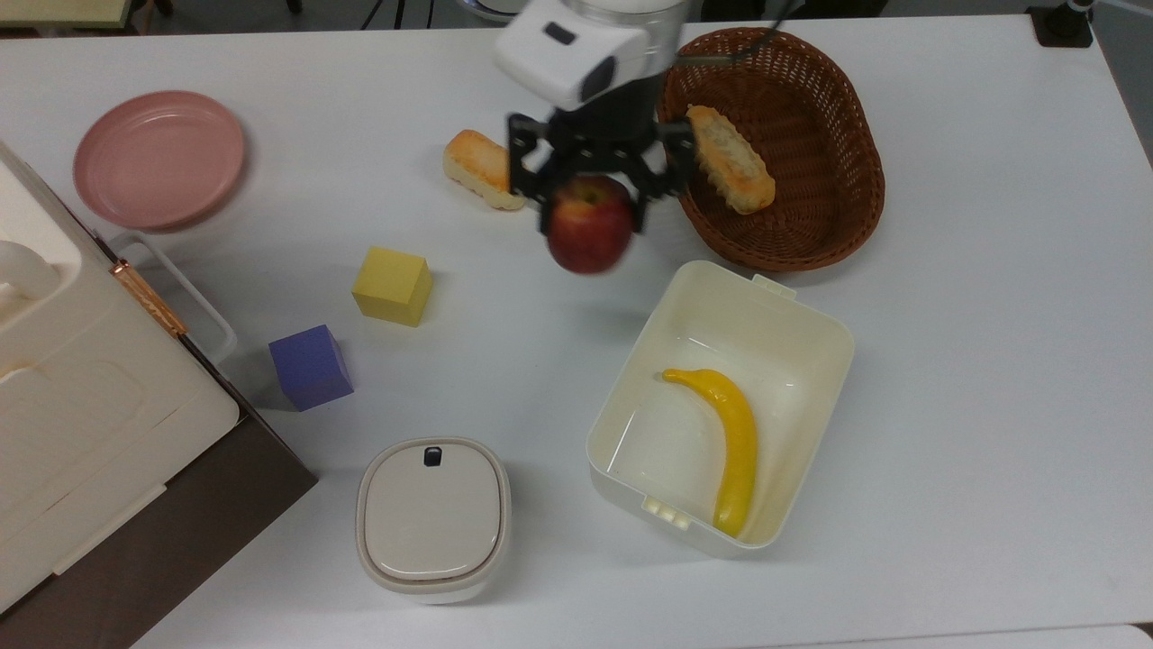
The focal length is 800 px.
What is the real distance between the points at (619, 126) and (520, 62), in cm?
9.5
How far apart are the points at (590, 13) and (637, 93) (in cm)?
6.8
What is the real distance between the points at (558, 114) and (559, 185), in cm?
6.5
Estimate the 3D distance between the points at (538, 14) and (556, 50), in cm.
3.2
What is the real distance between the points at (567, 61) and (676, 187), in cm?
18.5
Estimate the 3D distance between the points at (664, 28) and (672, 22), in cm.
0.7
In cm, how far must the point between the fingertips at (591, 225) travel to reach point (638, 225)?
4.0
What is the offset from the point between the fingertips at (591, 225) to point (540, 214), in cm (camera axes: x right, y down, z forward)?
-4.1, -0.6, -2.3
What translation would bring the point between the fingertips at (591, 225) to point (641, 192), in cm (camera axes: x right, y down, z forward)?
3.9, -2.1, -4.3
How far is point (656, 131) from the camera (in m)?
0.58
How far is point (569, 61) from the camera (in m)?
0.47
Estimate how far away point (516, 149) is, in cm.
58.5
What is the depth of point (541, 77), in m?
0.47
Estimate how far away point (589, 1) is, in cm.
47.2
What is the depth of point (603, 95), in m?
0.53
